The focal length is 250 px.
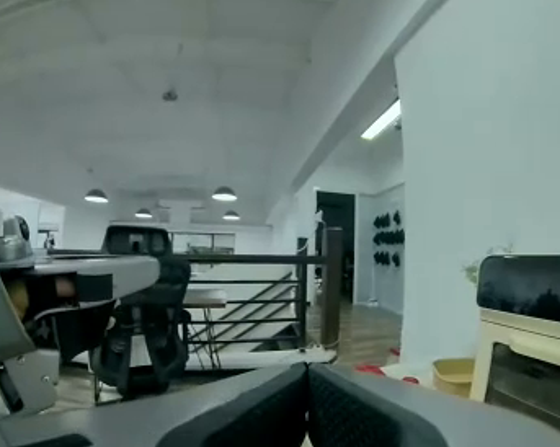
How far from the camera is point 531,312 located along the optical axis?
0.195m

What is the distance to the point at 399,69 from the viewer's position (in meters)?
1.077

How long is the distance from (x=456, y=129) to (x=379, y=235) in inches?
147.64

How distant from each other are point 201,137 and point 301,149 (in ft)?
8.462

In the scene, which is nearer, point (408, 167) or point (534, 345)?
point (534, 345)

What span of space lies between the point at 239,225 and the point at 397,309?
3.483 meters

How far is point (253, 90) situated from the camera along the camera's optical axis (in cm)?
344.8

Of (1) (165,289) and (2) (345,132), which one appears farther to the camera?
(2) (345,132)

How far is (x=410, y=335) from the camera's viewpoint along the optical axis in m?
0.895

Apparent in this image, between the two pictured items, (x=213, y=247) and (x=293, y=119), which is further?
(x=213, y=247)

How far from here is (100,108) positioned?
134.79 inches

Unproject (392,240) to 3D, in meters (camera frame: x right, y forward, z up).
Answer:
(1.872, 3.836, -0.268)

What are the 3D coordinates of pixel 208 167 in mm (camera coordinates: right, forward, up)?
(-1570, 5347, 1233)

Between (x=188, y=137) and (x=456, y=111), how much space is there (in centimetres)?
472.9

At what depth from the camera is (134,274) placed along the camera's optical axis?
0.560 ft

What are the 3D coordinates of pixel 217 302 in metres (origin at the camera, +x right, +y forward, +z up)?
(-0.377, 1.422, -0.466)

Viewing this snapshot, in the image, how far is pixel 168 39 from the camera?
2.438m

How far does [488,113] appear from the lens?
584 millimetres

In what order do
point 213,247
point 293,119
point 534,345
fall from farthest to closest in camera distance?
point 213,247
point 293,119
point 534,345

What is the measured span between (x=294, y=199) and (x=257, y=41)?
2.495 metres

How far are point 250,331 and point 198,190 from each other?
3.572 meters

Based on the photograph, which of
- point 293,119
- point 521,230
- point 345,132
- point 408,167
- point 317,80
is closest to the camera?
point 521,230

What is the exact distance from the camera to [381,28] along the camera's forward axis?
113.8cm
